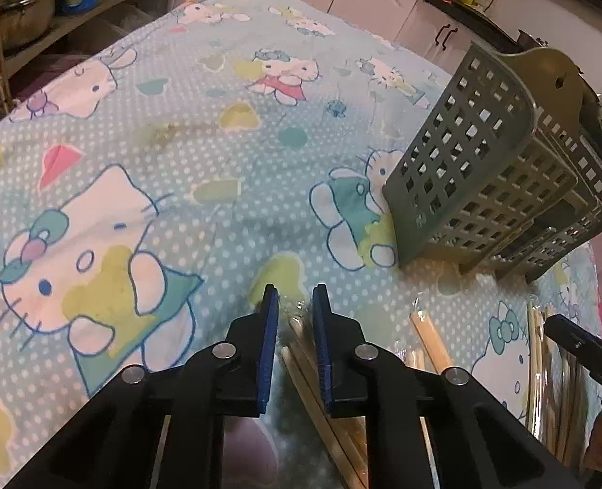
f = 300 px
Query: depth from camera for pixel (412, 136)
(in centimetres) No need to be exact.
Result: Around 26 centimetres
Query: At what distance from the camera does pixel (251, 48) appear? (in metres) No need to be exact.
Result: Around 0.25 metres
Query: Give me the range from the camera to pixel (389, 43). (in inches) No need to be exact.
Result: Around 18 inches
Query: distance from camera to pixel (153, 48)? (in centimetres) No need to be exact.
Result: Around 20 centimetres
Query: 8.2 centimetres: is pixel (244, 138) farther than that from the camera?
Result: Yes
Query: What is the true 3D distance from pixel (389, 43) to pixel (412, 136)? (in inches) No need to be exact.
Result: Around 14 inches
